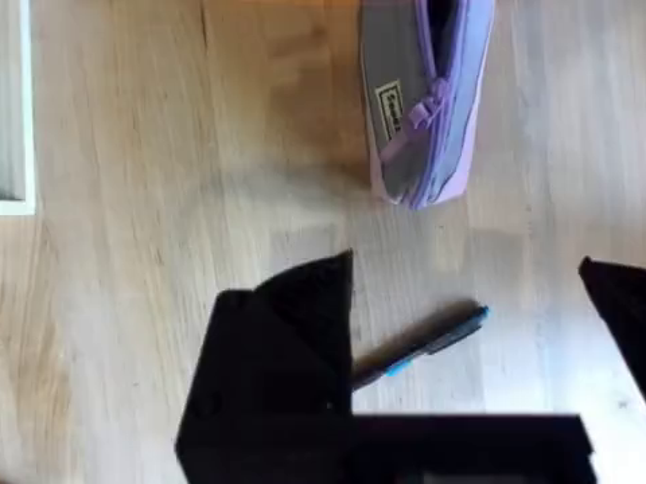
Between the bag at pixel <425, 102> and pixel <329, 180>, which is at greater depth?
Pixel <329, 180> is deeper.

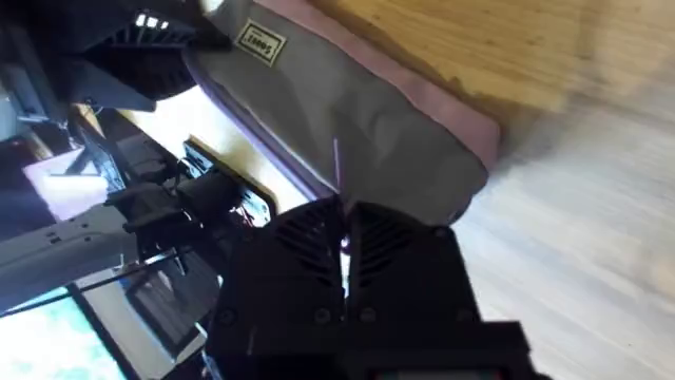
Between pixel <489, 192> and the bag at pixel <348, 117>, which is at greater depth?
Pixel <489, 192> is deeper.

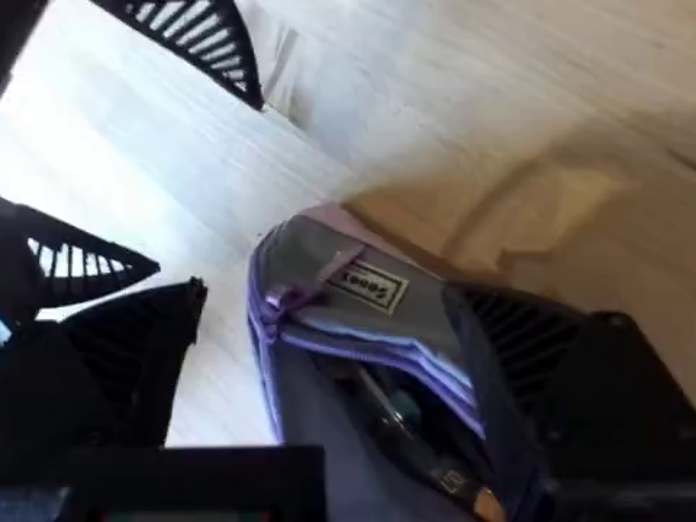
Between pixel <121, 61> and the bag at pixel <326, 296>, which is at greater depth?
Pixel <121, 61> is deeper.

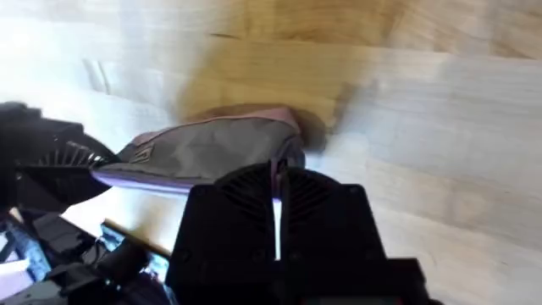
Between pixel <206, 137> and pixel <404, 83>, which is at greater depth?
Pixel <206, 137> is deeper.

